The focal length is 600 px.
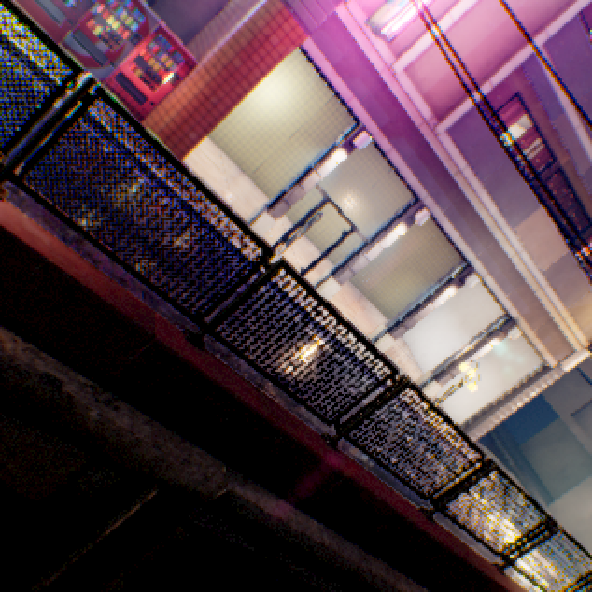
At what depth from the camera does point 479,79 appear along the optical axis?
15794 millimetres

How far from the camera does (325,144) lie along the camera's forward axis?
2368 centimetres

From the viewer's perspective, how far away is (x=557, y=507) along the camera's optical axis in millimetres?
27766

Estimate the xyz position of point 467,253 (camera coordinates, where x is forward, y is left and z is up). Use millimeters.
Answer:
(18196, -5363, 1269)

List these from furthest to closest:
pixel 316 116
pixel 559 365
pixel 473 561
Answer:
pixel 316 116 → pixel 559 365 → pixel 473 561

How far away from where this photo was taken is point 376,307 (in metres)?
27.5

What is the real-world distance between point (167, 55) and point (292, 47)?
10.0 feet

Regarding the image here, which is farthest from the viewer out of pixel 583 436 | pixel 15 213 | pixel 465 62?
pixel 583 436

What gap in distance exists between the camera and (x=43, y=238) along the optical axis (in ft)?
18.2

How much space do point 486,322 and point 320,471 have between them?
19.5m

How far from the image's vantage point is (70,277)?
5447mm

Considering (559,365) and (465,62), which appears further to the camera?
(559,365)

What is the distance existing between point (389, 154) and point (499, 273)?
5560 millimetres

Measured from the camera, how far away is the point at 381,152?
16646 mm

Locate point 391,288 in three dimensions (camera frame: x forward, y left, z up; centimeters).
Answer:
(2714, -446, 25)

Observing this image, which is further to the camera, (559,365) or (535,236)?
(559,365)

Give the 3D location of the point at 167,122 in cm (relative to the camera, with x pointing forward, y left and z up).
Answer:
(1536, 300, 410)

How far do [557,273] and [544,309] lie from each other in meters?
1.46

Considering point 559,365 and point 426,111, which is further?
point 559,365

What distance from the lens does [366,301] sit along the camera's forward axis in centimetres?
2697

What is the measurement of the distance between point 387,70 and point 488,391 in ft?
41.7

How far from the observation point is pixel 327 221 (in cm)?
2515

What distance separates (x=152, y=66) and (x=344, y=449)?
10165 millimetres
